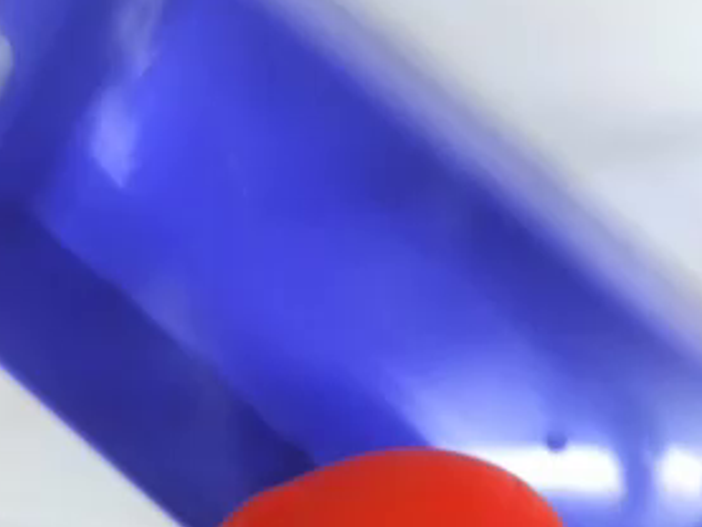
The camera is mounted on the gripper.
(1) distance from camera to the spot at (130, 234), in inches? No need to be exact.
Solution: 10 inches
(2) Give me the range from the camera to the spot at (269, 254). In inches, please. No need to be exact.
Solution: 10 inches
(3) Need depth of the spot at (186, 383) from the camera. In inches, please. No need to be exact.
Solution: 10 inches
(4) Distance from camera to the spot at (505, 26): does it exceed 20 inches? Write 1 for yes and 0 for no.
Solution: 0
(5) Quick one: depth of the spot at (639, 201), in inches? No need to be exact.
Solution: 9 inches
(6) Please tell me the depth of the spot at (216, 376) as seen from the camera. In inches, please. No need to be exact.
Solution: 10 inches
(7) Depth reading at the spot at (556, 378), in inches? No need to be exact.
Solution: 9 inches
